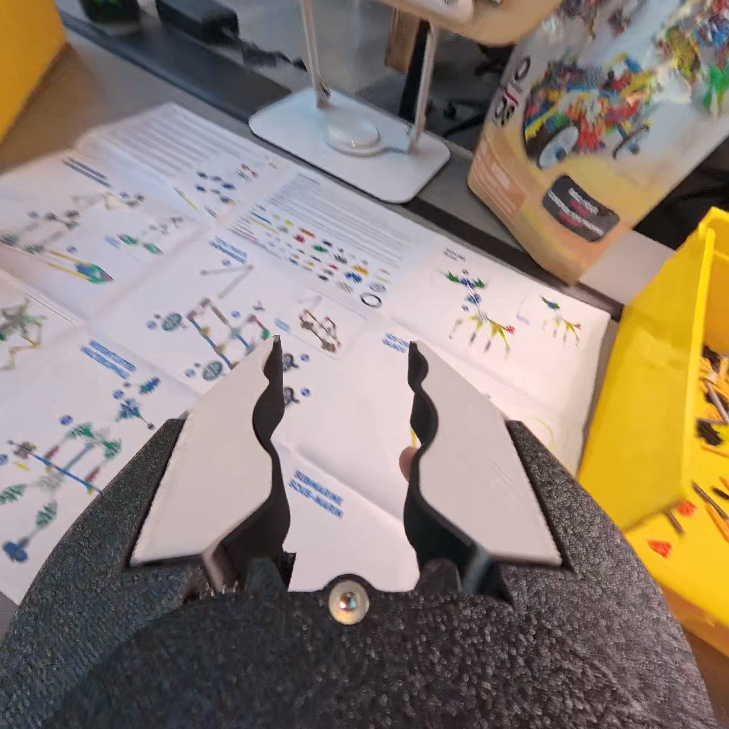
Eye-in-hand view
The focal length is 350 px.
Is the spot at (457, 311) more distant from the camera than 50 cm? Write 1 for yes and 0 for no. 0
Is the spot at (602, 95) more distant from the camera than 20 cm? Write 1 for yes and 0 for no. 1
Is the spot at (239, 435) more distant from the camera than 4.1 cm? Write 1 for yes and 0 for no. 1
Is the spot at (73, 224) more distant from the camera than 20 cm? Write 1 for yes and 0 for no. 1
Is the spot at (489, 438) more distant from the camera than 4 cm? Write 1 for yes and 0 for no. 1
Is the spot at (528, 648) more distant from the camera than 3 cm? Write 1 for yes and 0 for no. 1
